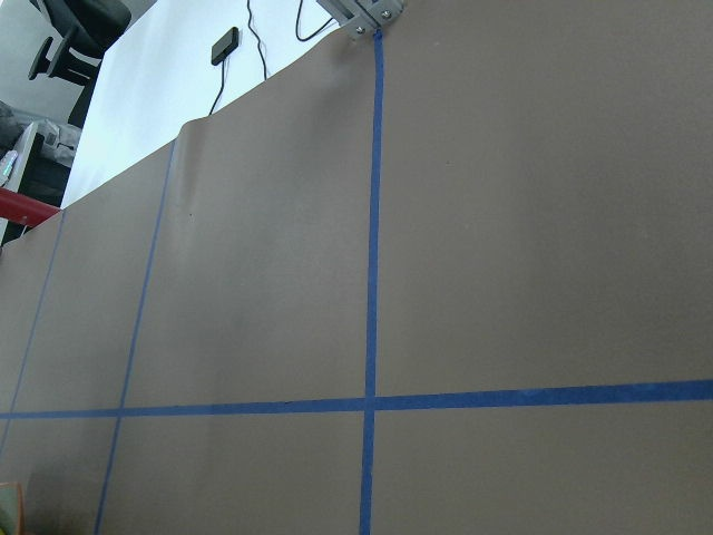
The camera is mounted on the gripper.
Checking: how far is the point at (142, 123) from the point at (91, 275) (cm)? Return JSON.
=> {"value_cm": 49.0}
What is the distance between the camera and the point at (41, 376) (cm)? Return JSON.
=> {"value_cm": 84.7}
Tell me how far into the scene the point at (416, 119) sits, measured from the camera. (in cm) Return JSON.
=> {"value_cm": 45.2}
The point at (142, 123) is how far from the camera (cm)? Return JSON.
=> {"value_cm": 117.6}
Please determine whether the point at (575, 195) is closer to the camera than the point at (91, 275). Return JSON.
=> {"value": true}
